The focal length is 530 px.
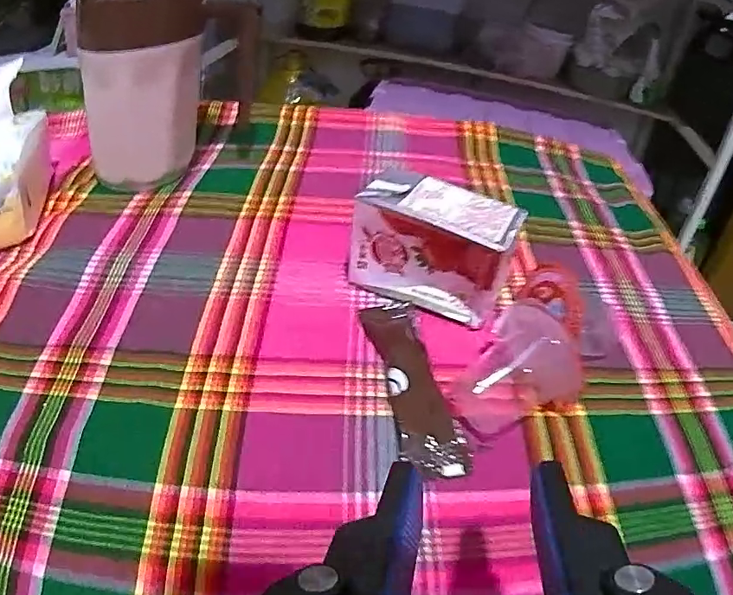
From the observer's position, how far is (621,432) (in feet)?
0.674

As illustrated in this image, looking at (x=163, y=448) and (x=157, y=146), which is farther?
(x=157, y=146)

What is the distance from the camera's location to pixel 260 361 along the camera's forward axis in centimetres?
22.4

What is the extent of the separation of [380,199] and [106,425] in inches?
5.93

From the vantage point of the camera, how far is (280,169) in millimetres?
354

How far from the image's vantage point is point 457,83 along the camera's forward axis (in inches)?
44.15

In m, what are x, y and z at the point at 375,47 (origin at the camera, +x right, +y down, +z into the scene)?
(-0.003, -0.547, 1.083)

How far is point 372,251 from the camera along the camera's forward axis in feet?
0.819

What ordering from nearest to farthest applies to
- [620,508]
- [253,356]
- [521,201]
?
[620,508] → [253,356] → [521,201]

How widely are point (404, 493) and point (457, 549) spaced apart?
0.244 ft

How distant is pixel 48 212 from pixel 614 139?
1.055m

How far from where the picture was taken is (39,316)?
230mm

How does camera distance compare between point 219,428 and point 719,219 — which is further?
point 719,219

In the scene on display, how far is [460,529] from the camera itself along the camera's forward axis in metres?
0.170

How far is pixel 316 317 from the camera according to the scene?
24.7 cm

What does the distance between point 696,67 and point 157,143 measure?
121.4 cm

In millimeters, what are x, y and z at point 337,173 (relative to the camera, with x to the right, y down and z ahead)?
(-21, -84, 356)

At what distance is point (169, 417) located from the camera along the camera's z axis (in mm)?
197

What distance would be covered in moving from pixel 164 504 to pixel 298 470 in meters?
0.051

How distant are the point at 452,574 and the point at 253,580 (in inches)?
2.57

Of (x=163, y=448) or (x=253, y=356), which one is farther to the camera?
(x=253, y=356)

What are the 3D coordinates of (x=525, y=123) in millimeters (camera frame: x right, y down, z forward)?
(305, -355, 994)

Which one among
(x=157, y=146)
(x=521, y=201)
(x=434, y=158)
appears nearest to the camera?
(x=157, y=146)
